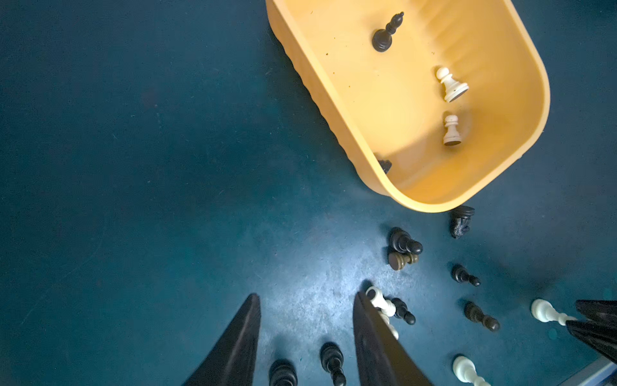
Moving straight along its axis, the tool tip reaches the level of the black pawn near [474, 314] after 7.7 cm.
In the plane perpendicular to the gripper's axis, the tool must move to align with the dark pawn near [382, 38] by 7.4 cm right and 11.4 cm up.
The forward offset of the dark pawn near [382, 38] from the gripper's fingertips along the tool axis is 18.3 cm.
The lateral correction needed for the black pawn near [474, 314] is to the right.
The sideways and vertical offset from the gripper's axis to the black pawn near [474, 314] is 16.9 cm right and 11.6 cm down.
